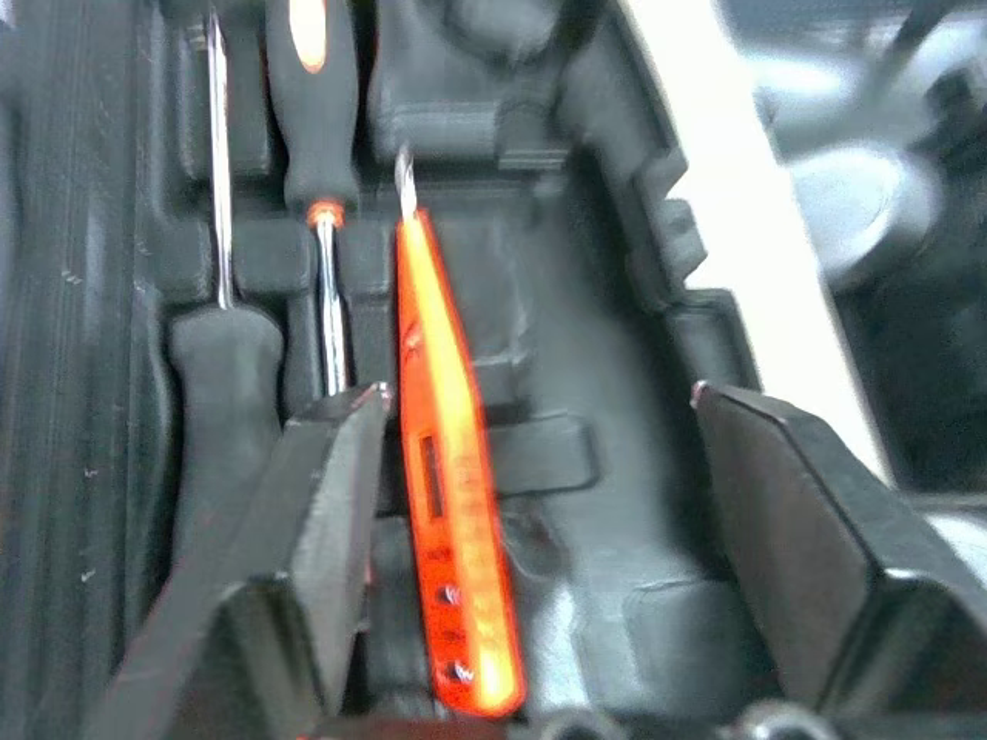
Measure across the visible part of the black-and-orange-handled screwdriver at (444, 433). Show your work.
Actual size ≈ 1.7 cm
Edge pixels: (403, 440), (484, 427)
Size in pixels = √((484 − 403)² + (440 − 427)²) = 82 px
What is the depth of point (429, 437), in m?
0.127
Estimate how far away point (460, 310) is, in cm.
14.1
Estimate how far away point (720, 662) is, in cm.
13.2
